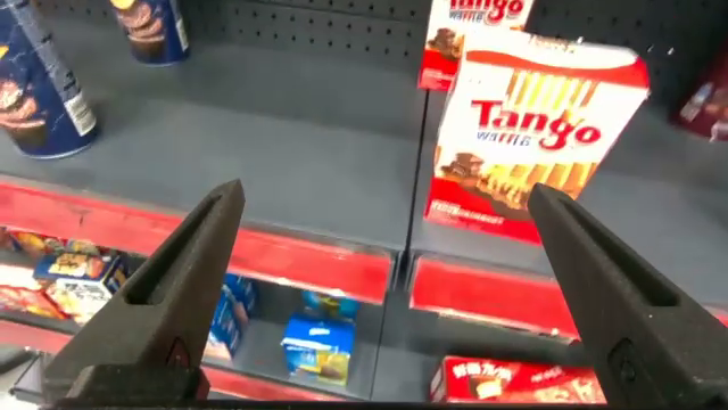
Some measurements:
Operator: Please, the length of the red-and-white wafer box near 547,96 (centimetres)? Return JSON.
Robot: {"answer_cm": 15.0}
Operator: Not the length, the width: how wide is the red-and-white wafer box near 547,96 (centimetres)? Return JSON.
Robot: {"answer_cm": 10.3}
Operator: Could you check which is nearer to the camera, the grey shelf board near 291,121 or the blue can near 47,115? Return JSON.
Robot: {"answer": "blue can"}
Operator: In the actual world, the grey shelf board near 291,121 is how far from the blue can near 47,115 (centimetres)? Return JSON.
Robot: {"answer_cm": 20.6}
